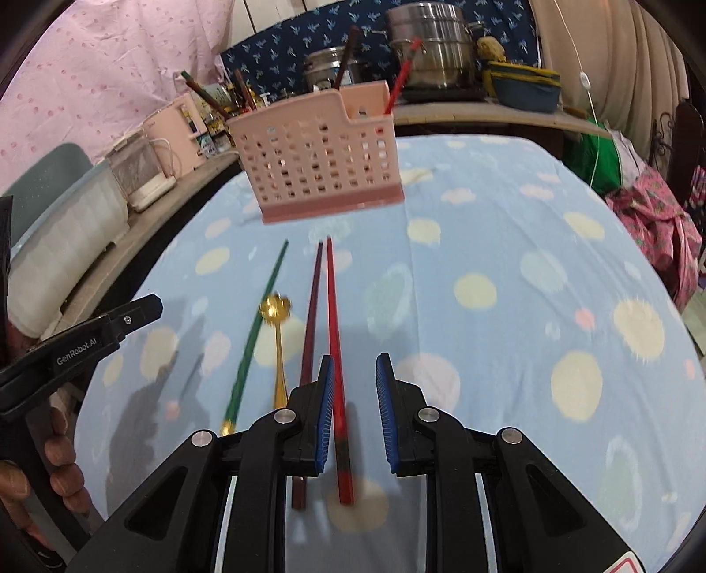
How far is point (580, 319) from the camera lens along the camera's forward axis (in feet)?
0.506

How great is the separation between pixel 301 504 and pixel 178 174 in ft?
2.842

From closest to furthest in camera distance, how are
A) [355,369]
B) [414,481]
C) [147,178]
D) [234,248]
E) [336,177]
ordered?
[414,481]
[355,369]
[336,177]
[234,248]
[147,178]

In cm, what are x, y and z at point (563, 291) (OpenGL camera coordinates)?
(16.8, 0.4, -17.4)

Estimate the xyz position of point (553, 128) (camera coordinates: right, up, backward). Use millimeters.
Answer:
(582, 491, -523)

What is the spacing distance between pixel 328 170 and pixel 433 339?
0.215 metres

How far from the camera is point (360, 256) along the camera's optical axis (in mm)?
252

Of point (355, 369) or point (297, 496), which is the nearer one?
point (297, 496)

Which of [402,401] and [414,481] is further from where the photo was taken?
[414,481]

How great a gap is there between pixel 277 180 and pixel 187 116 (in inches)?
25.34

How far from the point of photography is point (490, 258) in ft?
0.709

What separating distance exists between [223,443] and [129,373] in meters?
0.257

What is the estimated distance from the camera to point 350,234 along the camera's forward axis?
0.915 feet

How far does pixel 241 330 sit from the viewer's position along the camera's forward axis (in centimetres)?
22.3

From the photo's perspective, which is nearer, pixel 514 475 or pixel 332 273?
pixel 514 475

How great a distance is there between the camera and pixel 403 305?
0.204 m

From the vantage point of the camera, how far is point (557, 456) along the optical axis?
0.103m

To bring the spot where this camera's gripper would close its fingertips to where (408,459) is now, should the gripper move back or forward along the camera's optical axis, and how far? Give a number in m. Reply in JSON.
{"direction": "back", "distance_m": 0.066}

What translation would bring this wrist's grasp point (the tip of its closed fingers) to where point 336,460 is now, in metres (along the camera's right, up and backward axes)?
(-0.012, -0.058, -0.008)

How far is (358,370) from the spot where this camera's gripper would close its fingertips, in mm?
49

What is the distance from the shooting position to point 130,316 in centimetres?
13.1

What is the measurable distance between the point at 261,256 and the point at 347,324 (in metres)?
0.148

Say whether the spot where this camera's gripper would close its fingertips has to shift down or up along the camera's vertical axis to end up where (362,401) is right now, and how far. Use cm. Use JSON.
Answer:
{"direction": "down", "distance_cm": 2.9}

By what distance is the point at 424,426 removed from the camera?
0.234 feet

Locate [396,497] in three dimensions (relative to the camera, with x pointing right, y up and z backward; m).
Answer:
(0.022, -0.108, -0.116)

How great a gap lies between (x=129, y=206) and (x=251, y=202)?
52.9cm

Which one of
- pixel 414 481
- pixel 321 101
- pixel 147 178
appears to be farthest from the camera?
pixel 147 178
